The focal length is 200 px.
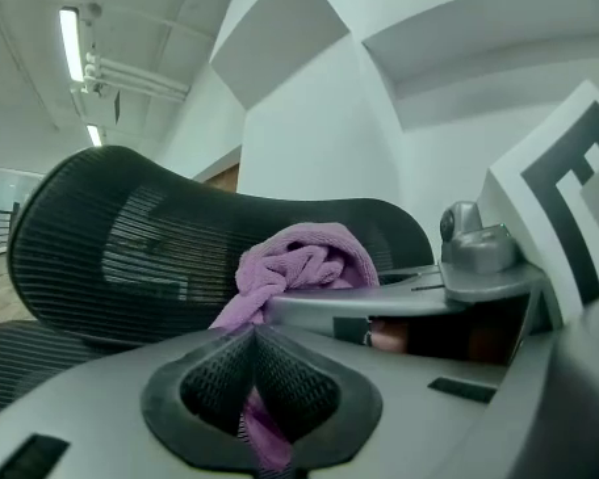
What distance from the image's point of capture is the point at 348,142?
1.051ft

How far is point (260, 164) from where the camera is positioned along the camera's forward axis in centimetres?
50.0

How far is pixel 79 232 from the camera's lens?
6.7cm

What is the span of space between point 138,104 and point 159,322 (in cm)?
376.0

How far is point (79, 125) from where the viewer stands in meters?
1.967

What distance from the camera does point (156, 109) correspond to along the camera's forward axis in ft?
7.311

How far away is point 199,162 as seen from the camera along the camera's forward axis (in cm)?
106.7

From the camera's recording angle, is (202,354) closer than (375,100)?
Yes

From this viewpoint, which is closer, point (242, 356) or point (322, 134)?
point (242, 356)

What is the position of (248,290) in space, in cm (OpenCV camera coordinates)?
(-2.8, 3.0, 10.9)

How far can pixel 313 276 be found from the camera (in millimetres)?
125

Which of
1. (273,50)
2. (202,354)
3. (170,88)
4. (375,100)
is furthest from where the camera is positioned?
(170,88)

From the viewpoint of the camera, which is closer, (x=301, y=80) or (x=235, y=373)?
(x=235, y=373)

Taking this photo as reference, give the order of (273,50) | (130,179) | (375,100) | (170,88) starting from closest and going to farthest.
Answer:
(130,179), (375,100), (273,50), (170,88)

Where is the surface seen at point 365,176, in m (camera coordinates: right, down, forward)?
(0.106, -0.096, 0.303)

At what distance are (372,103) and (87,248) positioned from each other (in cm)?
42.8

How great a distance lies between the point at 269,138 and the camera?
1.572 feet

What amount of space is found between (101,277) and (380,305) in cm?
14.8

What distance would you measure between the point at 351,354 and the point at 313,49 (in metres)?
0.579

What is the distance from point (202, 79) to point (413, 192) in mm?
2011

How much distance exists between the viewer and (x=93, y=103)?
1.444 m

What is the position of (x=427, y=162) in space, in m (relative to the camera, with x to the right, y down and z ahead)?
(0.288, -0.163, 0.399)

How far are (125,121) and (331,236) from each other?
14.159ft
